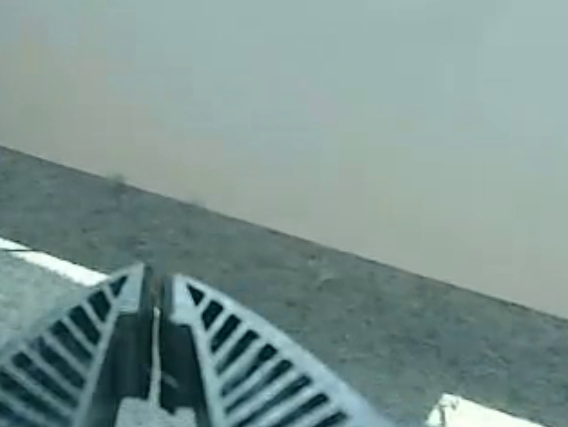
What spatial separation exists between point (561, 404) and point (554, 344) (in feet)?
0.17

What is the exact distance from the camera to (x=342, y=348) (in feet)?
1.51

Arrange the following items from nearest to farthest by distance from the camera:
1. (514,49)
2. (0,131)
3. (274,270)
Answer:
(514,49), (274,270), (0,131)

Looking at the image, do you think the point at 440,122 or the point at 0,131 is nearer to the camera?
the point at 440,122

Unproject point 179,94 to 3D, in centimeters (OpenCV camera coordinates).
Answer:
(-6.8, -7.8, 52.7)

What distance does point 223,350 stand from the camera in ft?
0.35

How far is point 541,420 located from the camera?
1.432ft

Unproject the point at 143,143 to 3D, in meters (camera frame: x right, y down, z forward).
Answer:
(-0.096, -0.048, 0.553)

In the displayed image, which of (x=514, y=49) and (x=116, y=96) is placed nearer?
(x=514, y=49)

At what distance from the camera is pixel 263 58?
500 mm

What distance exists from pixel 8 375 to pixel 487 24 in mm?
406

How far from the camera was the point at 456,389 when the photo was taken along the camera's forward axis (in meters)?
0.45

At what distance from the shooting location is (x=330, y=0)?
1.548ft

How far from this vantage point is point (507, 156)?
0.49m

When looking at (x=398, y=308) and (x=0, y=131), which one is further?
(x=0, y=131)

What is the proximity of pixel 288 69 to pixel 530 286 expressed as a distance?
201 millimetres

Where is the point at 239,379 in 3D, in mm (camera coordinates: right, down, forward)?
(-6, 20, 102)

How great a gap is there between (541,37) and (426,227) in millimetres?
139

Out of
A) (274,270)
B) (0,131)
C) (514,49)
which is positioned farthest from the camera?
(0,131)

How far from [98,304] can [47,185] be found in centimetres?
46.5

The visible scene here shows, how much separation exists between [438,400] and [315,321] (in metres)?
0.08

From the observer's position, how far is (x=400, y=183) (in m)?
0.52

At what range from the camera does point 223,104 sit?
1.715 feet
